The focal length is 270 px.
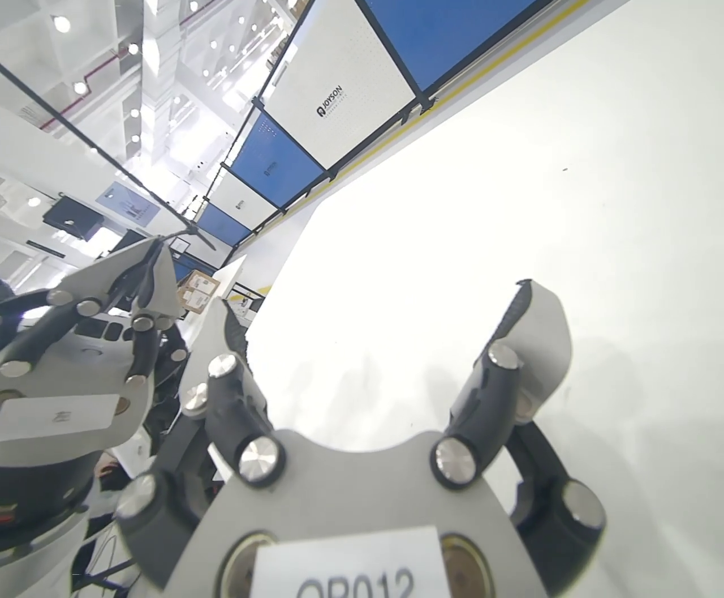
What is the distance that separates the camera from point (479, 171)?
0.288 metres

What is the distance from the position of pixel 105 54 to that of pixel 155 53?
3.008 feet

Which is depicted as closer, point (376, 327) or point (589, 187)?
point (589, 187)

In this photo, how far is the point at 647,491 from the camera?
10.5 centimetres

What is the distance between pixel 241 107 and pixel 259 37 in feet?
3.912

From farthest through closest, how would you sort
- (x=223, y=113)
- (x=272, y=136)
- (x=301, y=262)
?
(x=223, y=113), (x=272, y=136), (x=301, y=262)

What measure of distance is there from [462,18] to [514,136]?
204.5cm

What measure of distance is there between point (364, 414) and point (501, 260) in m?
0.177

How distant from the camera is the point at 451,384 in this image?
0.614ft

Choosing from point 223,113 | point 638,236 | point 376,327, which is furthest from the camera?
point 223,113

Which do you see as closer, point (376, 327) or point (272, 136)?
point (376, 327)

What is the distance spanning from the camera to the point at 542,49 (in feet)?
4.329

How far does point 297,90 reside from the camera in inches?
87.08

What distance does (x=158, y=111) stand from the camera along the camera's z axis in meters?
4.577

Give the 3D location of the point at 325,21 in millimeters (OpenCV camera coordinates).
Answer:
(-284, -1859, 1775)

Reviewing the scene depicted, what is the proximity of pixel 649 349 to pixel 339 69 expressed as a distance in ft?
8.442

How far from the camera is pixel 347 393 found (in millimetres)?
256

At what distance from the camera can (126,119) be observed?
471.2 cm

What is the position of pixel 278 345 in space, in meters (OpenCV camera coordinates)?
(-0.141, 0.096, 0.417)

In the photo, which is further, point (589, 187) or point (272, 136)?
point (272, 136)

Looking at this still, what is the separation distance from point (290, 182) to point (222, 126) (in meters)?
3.386

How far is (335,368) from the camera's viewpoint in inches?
11.37

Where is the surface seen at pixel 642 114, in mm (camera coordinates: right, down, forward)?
(205, -128, 188)
